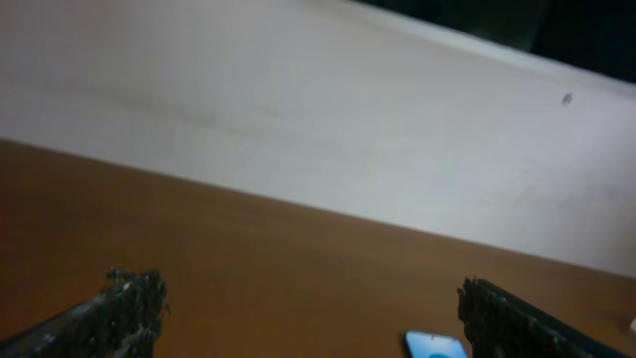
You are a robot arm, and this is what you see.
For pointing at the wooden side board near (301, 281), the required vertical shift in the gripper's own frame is down.
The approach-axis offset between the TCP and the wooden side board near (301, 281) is 26.6 centimetres.
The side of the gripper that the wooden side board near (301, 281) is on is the left.
